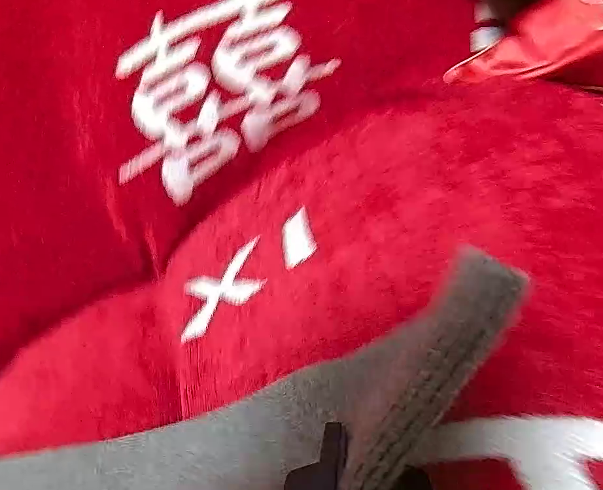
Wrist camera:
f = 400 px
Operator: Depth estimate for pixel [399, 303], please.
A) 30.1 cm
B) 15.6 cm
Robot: B) 15.6 cm
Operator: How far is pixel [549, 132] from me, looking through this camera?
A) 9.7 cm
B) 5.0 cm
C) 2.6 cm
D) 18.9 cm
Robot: D) 18.9 cm
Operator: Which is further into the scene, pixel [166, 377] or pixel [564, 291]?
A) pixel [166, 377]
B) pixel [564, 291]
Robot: A) pixel [166, 377]
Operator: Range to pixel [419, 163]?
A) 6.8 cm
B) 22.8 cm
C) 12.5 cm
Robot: B) 22.8 cm
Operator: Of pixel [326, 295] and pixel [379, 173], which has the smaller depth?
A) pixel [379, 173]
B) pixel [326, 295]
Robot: B) pixel [326, 295]
